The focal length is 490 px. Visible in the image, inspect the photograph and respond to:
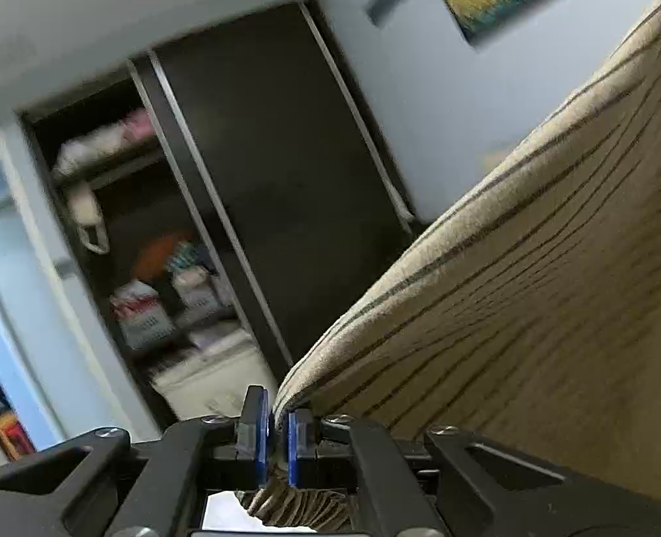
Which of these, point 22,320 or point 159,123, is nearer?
point 159,123

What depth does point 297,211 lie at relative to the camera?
8.129 feet

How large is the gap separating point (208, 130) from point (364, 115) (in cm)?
85.1

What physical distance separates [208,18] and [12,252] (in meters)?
2.168

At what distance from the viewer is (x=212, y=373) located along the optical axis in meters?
2.462

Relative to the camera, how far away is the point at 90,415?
311.7 centimetres

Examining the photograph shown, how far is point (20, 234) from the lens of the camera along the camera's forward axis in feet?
9.847

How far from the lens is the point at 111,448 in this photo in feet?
0.264

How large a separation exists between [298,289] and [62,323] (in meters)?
1.864

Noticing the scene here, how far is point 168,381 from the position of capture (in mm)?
2419

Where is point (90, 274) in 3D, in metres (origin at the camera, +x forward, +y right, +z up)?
(2.334, -1.253, -0.026)

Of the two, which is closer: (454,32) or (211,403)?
(454,32)

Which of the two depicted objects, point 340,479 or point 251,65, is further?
point 251,65

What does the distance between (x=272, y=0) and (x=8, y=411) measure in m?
3.460

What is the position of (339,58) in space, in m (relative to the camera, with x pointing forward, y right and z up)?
(2.559, 0.070, 1.177)

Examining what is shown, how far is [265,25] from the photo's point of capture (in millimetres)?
2445

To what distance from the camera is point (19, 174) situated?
6.777 feet

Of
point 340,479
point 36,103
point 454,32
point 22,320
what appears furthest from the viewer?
point 22,320

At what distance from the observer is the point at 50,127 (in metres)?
2.281

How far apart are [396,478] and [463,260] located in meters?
0.060

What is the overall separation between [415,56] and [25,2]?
1.724 metres

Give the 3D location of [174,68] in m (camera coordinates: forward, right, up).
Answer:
(2.324, -0.805, 1.070)

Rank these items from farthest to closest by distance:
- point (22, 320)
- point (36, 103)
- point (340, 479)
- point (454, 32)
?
1. point (22, 320)
2. point (36, 103)
3. point (454, 32)
4. point (340, 479)
